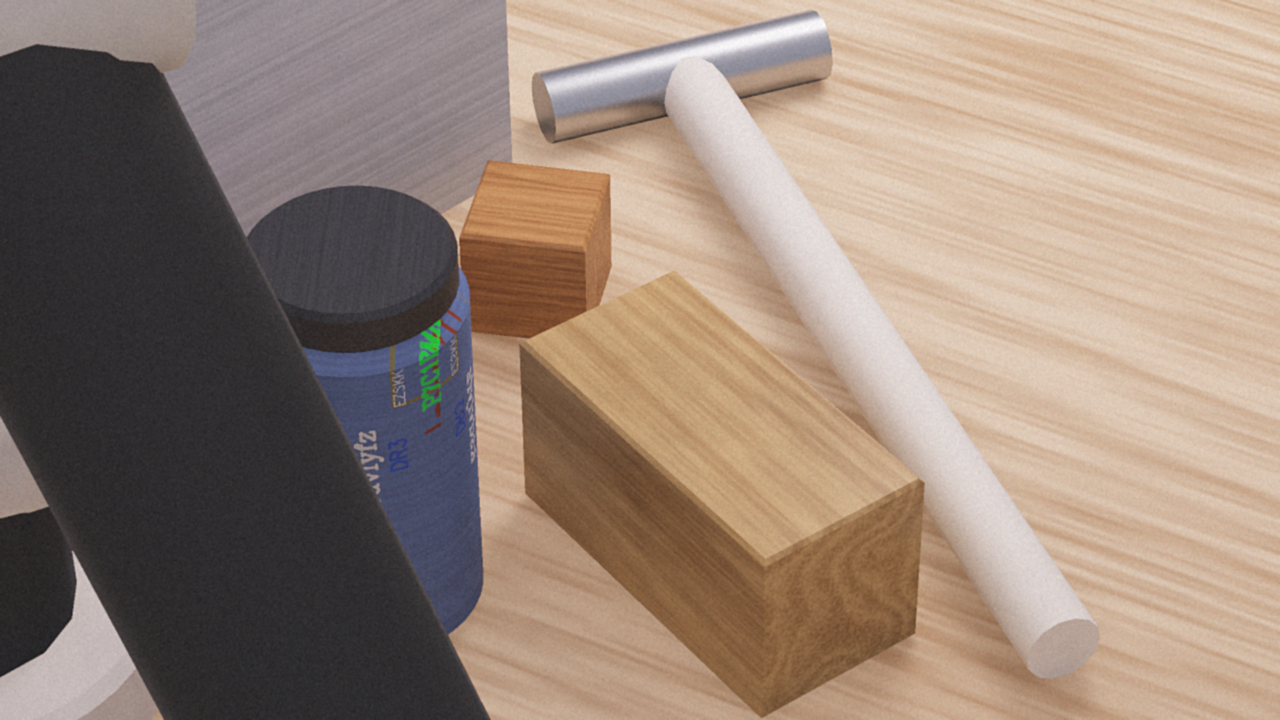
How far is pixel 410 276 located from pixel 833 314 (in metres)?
0.215

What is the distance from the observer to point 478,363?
1.206 m

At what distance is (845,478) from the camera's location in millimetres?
1061

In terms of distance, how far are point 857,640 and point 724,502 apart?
6.9 cm

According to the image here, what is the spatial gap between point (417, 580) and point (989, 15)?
56.4 centimetres

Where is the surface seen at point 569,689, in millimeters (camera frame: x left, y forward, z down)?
(22, 1088, 102)

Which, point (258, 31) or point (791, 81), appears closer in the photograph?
point (258, 31)

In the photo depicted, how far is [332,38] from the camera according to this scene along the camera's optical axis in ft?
3.878

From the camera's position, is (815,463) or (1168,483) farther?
(1168,483)

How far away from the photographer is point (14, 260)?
79.6 cm

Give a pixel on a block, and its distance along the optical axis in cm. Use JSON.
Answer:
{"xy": [721, 491], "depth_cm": 105.7}

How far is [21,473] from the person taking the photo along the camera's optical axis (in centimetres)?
98.9

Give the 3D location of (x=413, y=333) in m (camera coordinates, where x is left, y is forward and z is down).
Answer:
(0.065, 1.017, -0.008)

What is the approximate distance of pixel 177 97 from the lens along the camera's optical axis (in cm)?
114.3

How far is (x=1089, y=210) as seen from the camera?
1.267 metres

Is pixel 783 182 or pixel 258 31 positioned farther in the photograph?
pixel 783 182

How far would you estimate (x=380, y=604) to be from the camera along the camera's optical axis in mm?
839

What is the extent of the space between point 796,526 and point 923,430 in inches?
4.30
